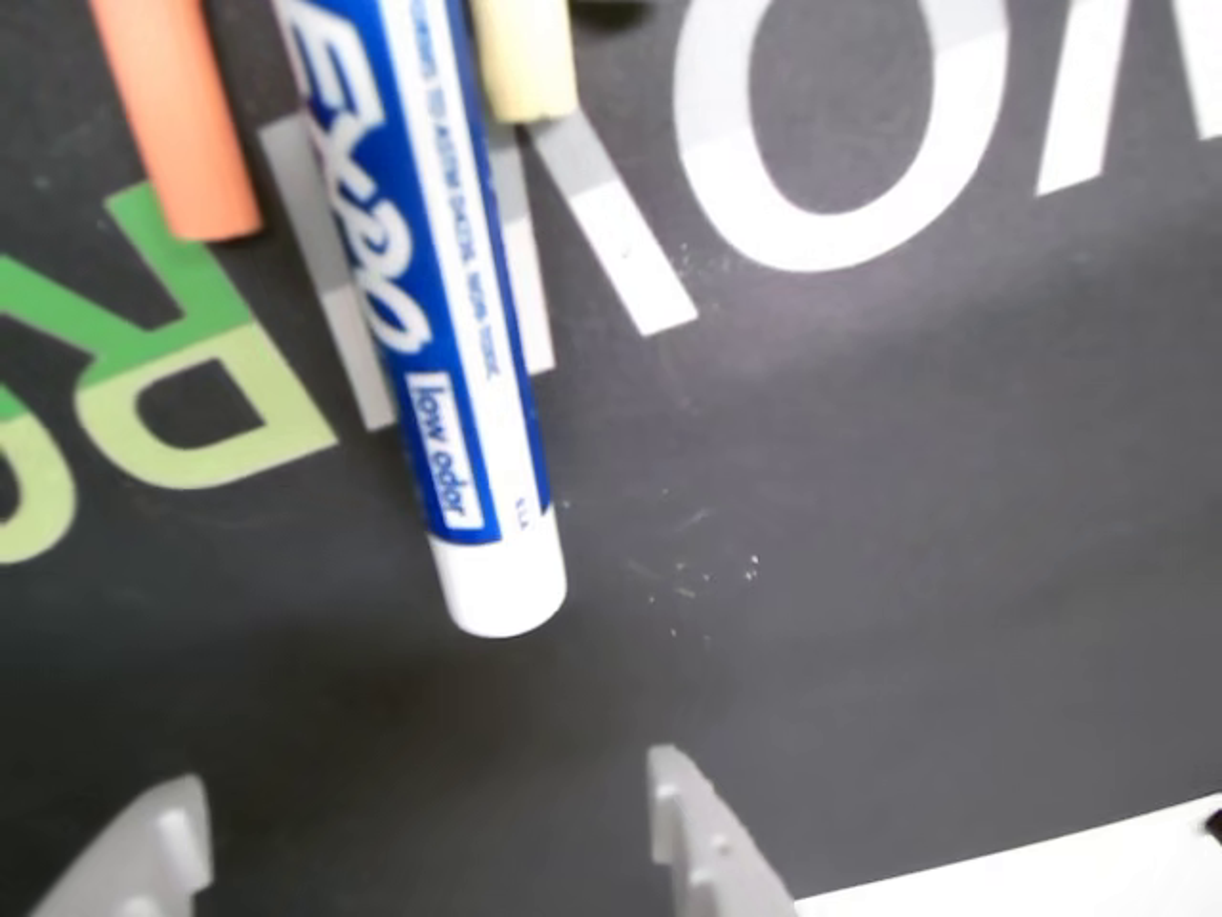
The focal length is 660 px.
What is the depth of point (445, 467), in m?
0.080
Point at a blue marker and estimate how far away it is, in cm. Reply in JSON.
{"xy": [379, 65], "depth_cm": 5.8}
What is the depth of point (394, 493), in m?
0.104
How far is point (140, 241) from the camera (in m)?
0.081
